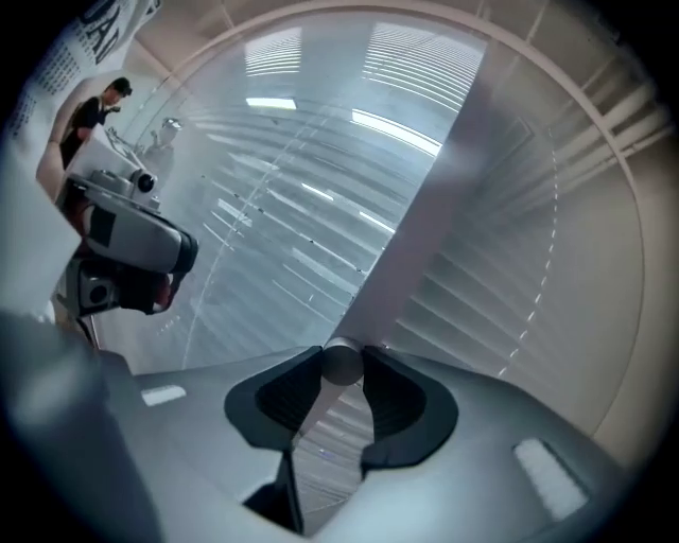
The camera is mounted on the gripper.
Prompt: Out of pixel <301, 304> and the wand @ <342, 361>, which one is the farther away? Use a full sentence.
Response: Of pixel <301, 304> and the wand @ <342, 361>, the more distant from the viewpoint is pixel <301, 304>.

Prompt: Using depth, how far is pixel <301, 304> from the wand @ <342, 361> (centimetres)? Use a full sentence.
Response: The Euclidean distance from pixel <301, 304> to the wand @ <342, 361> measures 7.3 cm.

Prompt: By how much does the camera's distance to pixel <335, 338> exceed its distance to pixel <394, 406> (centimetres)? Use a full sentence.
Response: In this image, pixel <335, 338> is behind pixel <394, 406> by roughly 4.1 cm.

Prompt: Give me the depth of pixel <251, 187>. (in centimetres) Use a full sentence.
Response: Looking through the camera, pixel <251, 187> is about 17.9 cm away.

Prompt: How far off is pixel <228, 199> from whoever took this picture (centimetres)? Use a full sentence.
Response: The z-distance from the camera to pixel <228, 199> is 18.2 cm.

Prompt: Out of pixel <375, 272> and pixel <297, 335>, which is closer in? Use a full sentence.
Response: Of the two, pixel <375, 272> and pixel <297, 335>, the one nearest the camera is pixel <375, 272>.

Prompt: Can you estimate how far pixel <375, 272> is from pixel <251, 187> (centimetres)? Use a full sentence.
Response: In the real scene, pixel <251, 187> and pixel <375, 272> are separated by 18.9 cm, point to point.

